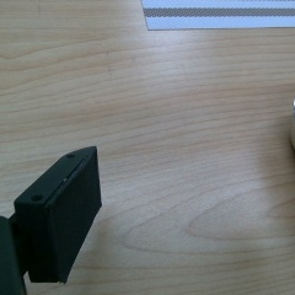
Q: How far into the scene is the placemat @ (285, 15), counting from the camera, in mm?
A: 206 mm
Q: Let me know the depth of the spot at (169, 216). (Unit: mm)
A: 119 mm
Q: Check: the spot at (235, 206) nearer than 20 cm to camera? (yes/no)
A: yes
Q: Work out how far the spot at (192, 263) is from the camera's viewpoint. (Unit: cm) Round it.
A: 11 cm
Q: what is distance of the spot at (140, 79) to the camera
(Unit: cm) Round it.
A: 16 cm
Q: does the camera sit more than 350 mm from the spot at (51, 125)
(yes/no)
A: no
